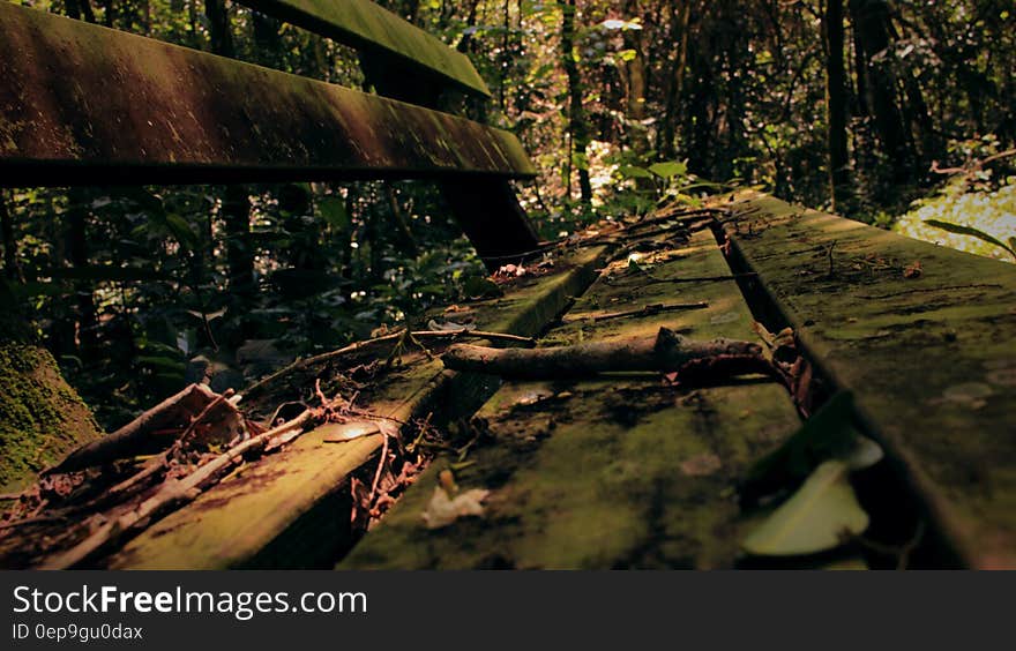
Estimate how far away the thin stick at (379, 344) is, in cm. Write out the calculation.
Opposite edges: (239, 395), (533, 338)
True size ~ 20.3 cm
Size in the image = sqrt((533 - 239)**2 + (395 - 338)**2) = 299 px
Focal length ~ 800 px
Depth = focal length * true size / size in the image = 800 * 20.3 / 299 = 54.3 cm
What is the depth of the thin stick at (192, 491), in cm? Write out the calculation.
Opposite edges: (47, 569), (321, 408)
True size ~ 12.9 cm
Size in the image = sqrt((321 - 47)**2 + (569 - 408)**2) = 318 px
Depth = focal length * true size / size in the image = 800 * 12.9 / 318 = 32.5 cm
